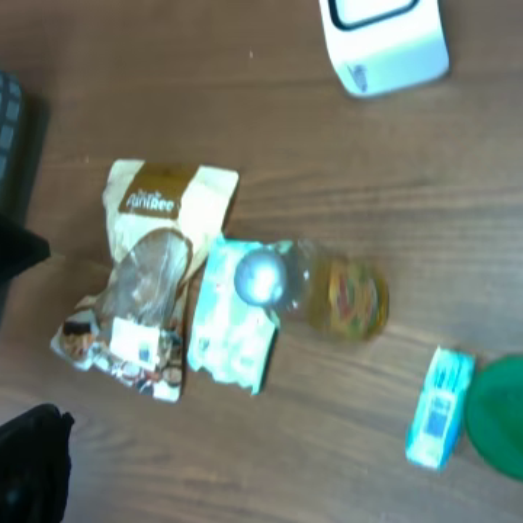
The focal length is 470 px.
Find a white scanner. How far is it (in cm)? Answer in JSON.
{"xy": [384, 34], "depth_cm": 35.3}
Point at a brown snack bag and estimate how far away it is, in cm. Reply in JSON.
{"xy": [167, 201], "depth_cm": 45.3}
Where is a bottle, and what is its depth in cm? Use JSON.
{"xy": [315, 288], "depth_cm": 27.0}
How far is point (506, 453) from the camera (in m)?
0.251
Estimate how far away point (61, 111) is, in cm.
60.3
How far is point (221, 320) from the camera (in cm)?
41.3
